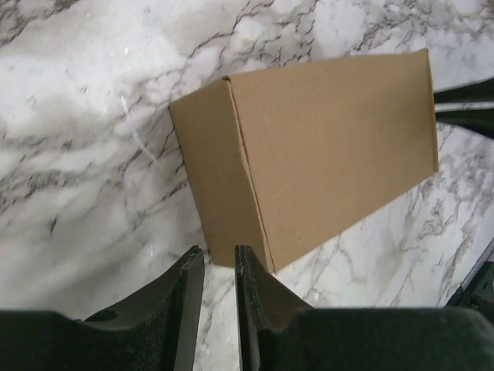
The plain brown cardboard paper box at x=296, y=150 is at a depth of 163 millimeters.
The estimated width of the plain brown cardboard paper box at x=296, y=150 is 91 millimeters.
